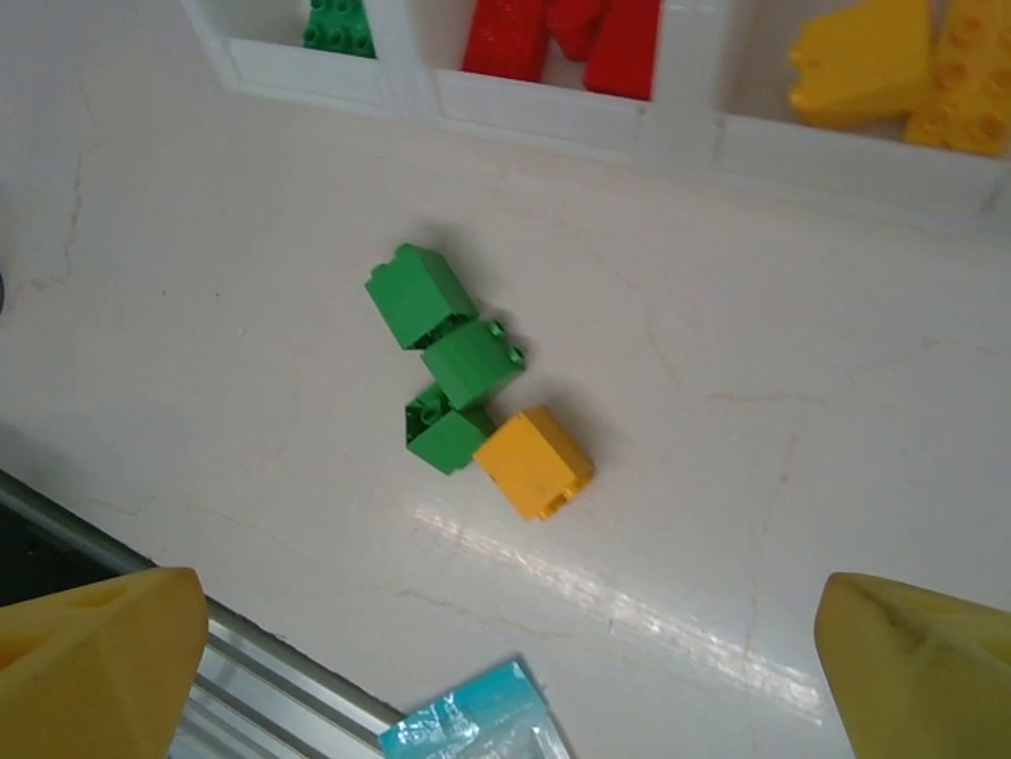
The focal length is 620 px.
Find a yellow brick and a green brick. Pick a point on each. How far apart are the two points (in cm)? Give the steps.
Yellow brick: at (534, 462), depth ≈ 26.8 cm
Green brick: at (419, 296), depth ≈ 28.6 cm
Difference across the image ≈ 9.0 cm
Depth difference = 28.6 - 26.8 = 1.8 cm
Straight-line distance = √(difference across the image² + depth difference²) = √(9.0² + 1.8²) = 9.2 cm
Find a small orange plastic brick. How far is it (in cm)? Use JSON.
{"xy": [964, 114], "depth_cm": 21.9}
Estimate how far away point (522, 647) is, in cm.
30.8
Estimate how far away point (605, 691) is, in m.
0.29
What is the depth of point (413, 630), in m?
0.33
